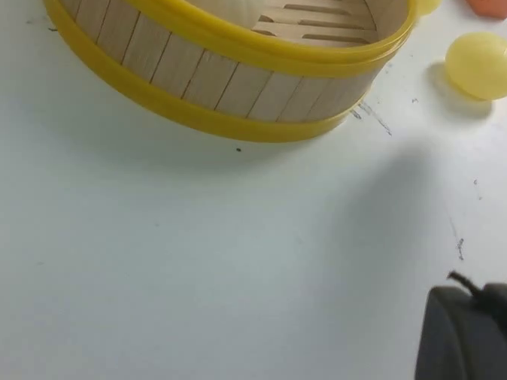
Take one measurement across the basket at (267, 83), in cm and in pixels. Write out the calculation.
Actual size ≈ 21.8 cm
Edge pixels: (49, 14), (414, 14)
Size in the image = 414 − 49 = 365 px
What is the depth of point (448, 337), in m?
0.100
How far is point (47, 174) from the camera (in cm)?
31.6
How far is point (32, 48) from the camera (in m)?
0.365
